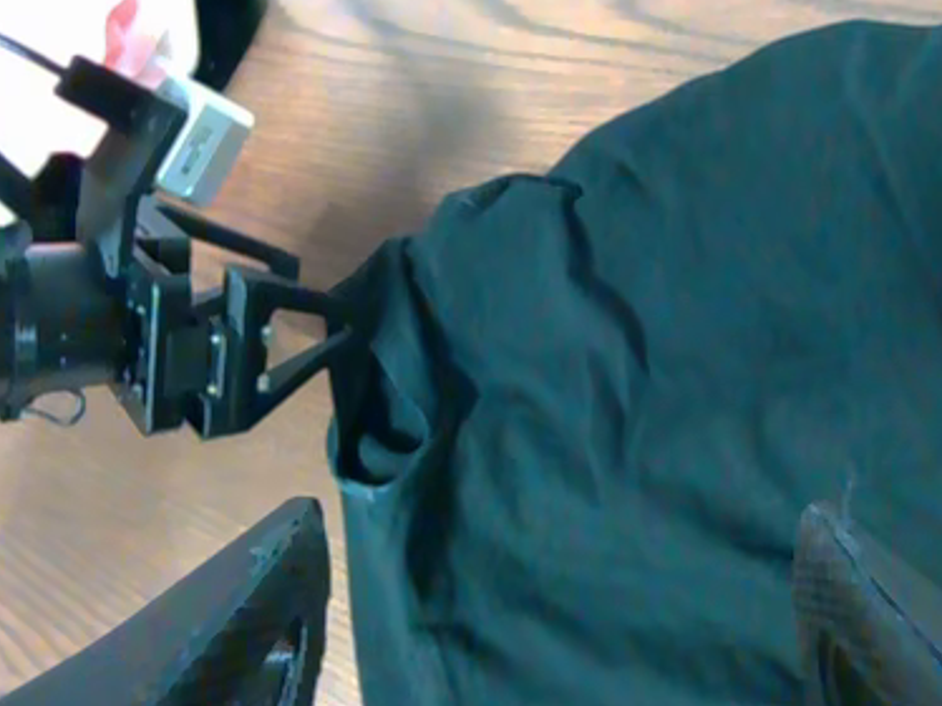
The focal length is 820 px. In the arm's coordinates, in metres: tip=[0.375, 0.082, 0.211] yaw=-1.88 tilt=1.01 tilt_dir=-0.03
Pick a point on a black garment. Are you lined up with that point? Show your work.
Black garment: pixel (716, 329)
Spot straight below the gripper: (827, 672)
Offset right in the picture ~ -0.025 m
Offset up in the picture ~ 0.127 m
Picture right, in the arm's axes = (cos(yaw), sin(yaw)) = (cos(-1.88), sin(-1.88)) = (-0.304, -0.953)
Picture up, in the arm's axes = (-sin(yaw), cos(yaw)) = (0.953, -0.304)
Move = offset right * picture right + offset up * picture up = -0.025 * (-0.304, -0.953) + 0.127 * (0.953, -0.304) = (0.129, -0.015) m
New position = tip + move = (0.375, 0.082) + (0.129, -0.015) = (0.504, 0.067) m
Distance to move = sqrt(0.129**2 + (-0.015)**2) = 0.130 m
Lined up (within 0.02 m)? 0.130 >= 0.02, so no
